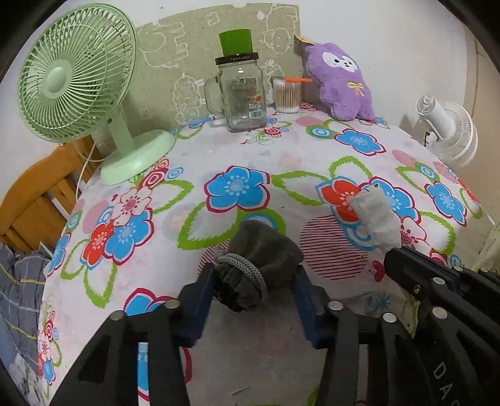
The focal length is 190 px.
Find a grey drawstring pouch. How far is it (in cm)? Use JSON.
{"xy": [259, 262], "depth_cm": 10.9}
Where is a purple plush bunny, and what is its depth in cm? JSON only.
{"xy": [344, 91], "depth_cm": 28.6}
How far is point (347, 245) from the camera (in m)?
0.146
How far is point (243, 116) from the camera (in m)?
0.291
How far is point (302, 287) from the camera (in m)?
0.092
